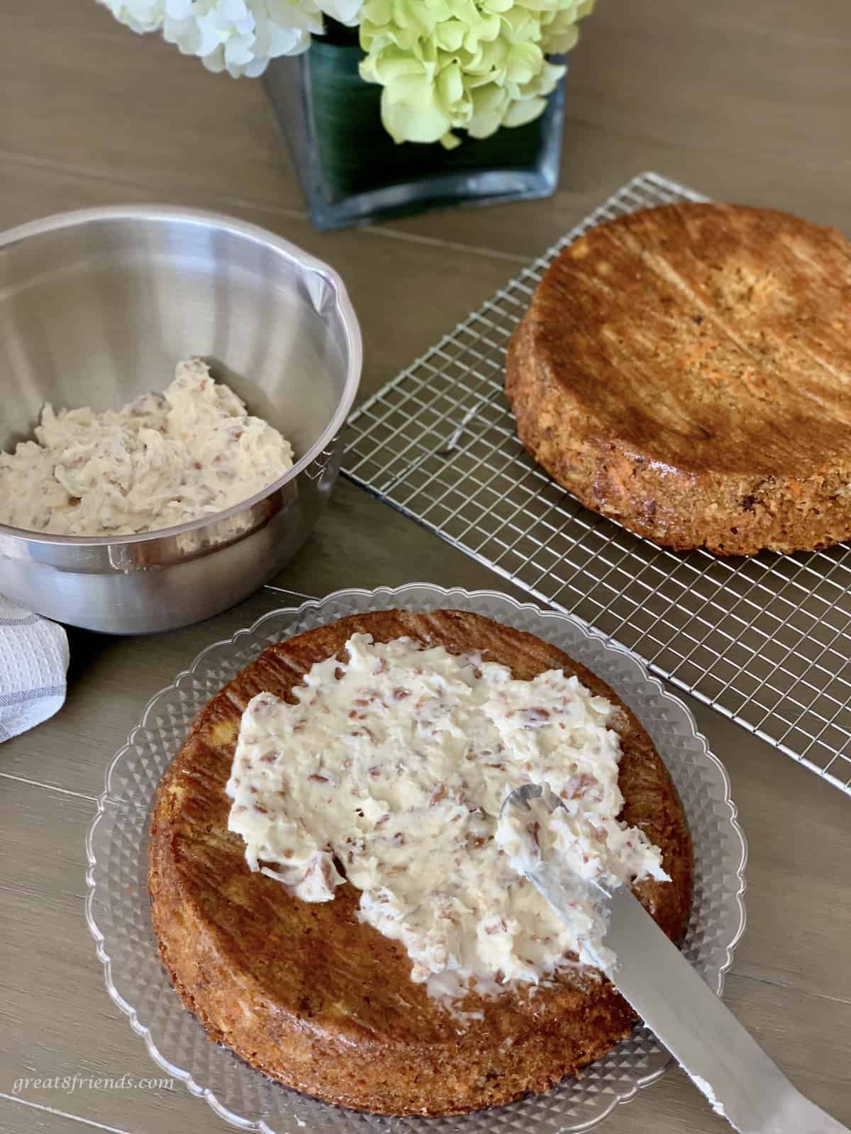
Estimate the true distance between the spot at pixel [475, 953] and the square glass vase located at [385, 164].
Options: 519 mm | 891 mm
519 mm
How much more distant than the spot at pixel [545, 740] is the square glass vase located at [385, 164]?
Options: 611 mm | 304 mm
304 mm
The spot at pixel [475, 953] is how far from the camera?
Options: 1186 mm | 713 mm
713 mm
